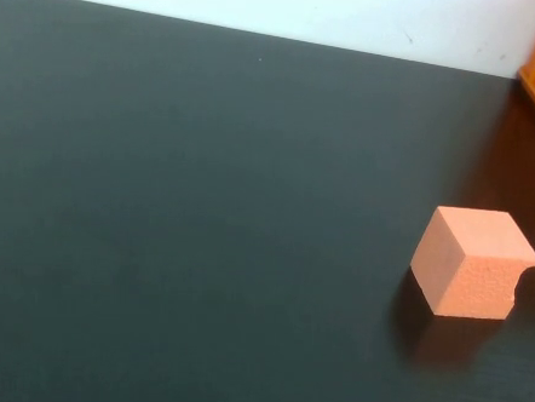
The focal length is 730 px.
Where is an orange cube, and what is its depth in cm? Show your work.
Pixel: (473, 264)
Opposite edges: (412, 258), (526, 270)
Size in the image = √((526 − 412)² + (270 − 258)²) = 115 px
Real size ≈ 5.1 cm
Depth = focal length × real size / size in the image = 730 × 5.1 / 115 = 32.4 cm
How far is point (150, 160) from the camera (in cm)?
40.7
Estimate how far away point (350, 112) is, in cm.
49.0
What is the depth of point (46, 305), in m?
0.306
